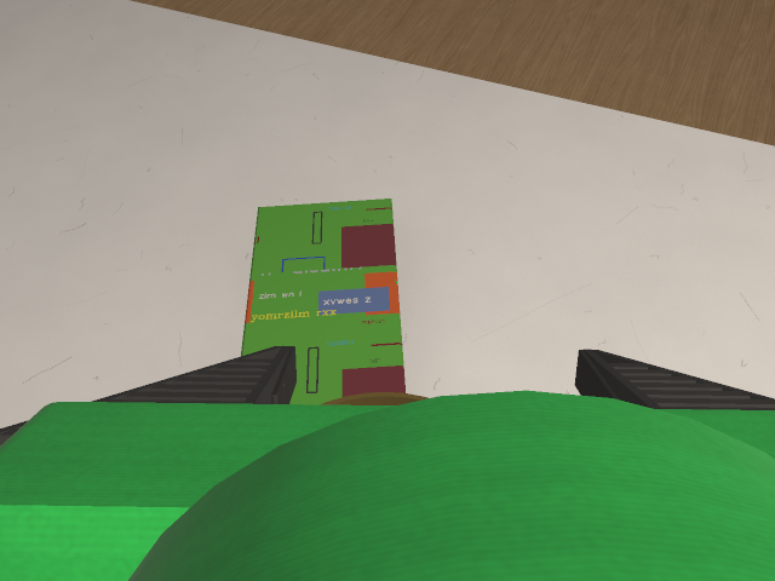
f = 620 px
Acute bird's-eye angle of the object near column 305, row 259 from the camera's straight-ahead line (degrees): 1
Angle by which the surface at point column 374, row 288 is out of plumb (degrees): 90
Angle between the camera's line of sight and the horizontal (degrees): 52
